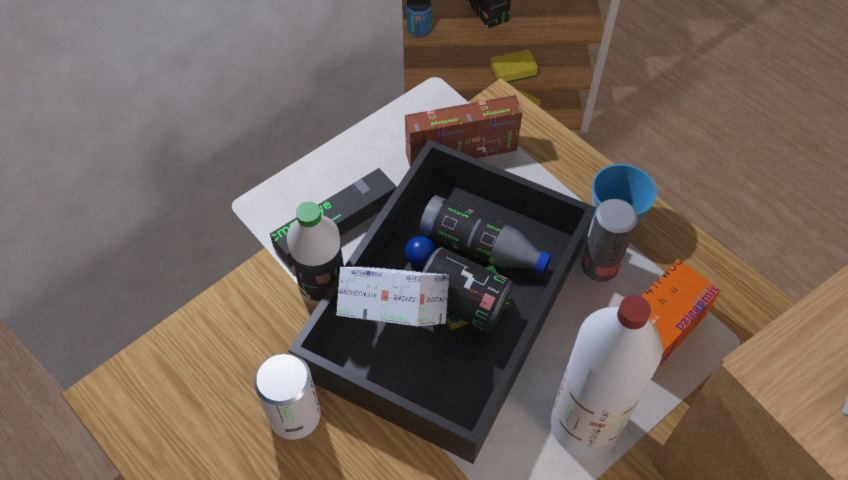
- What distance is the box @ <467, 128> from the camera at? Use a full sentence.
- The box @ <467, 128> lies at roughly 1.261m from the camera.
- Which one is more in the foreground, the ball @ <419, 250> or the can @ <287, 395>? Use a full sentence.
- In this photo, of the ball @ <419, 250> and the can @ <287, 395>, the one closer to the camera is the can.
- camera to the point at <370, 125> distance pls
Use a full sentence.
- From where the picture was taken, the point at <370, 125> is about 1.364m away.
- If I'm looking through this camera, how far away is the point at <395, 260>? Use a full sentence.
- Relative to the camera, the point at <395, 260> sits at a depth of 1.225m.
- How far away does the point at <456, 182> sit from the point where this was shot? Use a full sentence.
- The camera is separated from the point at <456, 182> by 1.284m.
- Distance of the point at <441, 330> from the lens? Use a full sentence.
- From where the picture was taken, the point at <441, 330> is about 1.165m away.
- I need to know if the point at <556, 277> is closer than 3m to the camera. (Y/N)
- Y
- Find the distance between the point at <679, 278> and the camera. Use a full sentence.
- The image puts the point at <679, 278> at a depth of 1.126m.
